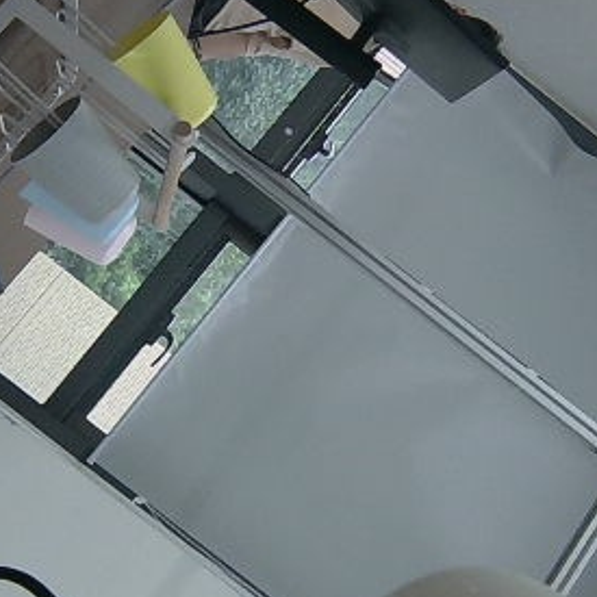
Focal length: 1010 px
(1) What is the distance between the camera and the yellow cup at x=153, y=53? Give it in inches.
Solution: 31.5 in
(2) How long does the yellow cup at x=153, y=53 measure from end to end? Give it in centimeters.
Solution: 8.7 cm
